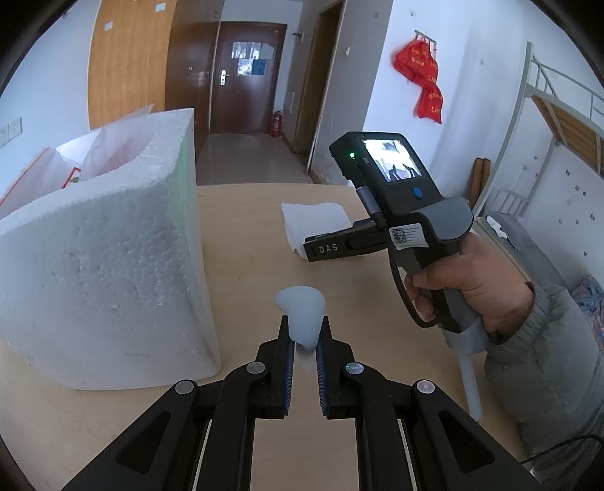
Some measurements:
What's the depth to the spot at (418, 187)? That's 16.4 centimetres.
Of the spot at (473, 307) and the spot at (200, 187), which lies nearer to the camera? Looks like the spot at (473, 307).
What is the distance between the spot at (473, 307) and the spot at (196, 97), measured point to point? Estimated: 272.9 centimetres.
